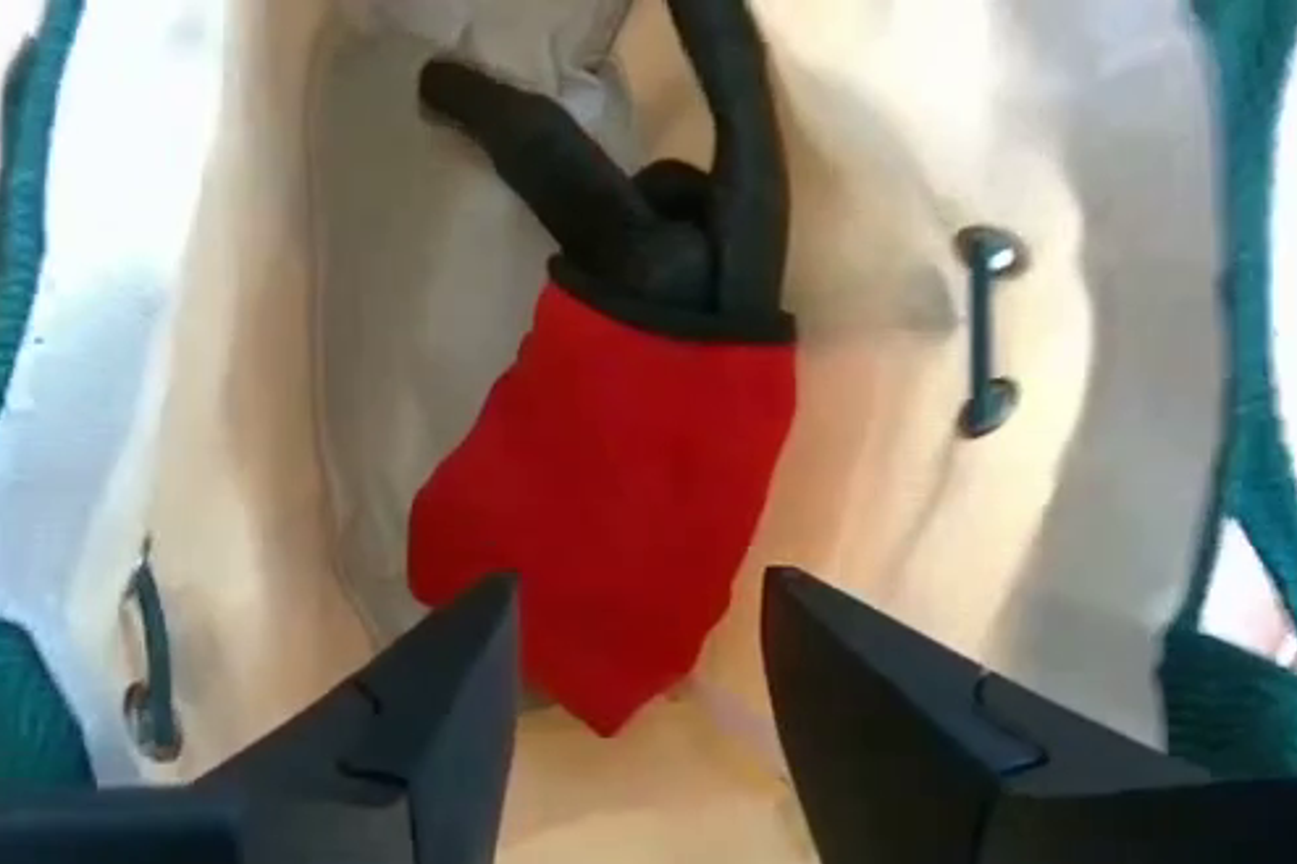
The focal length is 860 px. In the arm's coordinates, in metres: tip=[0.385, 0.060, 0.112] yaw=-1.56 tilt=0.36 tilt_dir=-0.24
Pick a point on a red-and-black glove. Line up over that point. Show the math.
Red-and-black glove: pixel (594, 495)
Where the gripper would land: (609, 566)
Error right in the picture ≈ -0.003 m
Error up in the picture ≈ 0.013 m
Picture right, in the arm's axes = (cos(yaw), sin(yaw)) = (cos(-1.56), sin(-1.56)) = (0.011, -1.000)
Picture up, in the arm's axes = (-sin(yaw), cos(yaw)) = (1.000, 0.011)
Move = error right * picture right + error up * picture up = -0.003 * (0.011, -1.000) + 0.013 * (1.000, 0.011) = (0.013, 0.003) m
Goal = tip + move = (0.385, 0.060) + (0.013, 0.003) = (0.398, 0.063) m
Length of the move = sqrt(0.013^2 + 0.003^2) = 0.013 m
Lined up already (within 0.02 m)? 0.013 < 0.02, so yes
